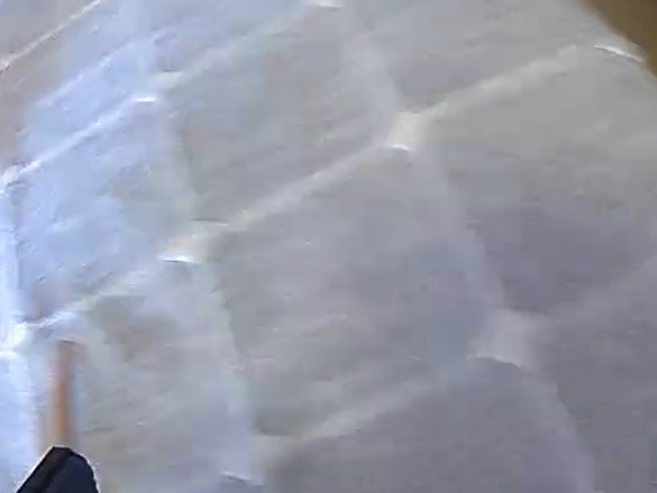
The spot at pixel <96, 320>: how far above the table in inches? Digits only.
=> 0.0
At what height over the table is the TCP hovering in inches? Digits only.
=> 1.5
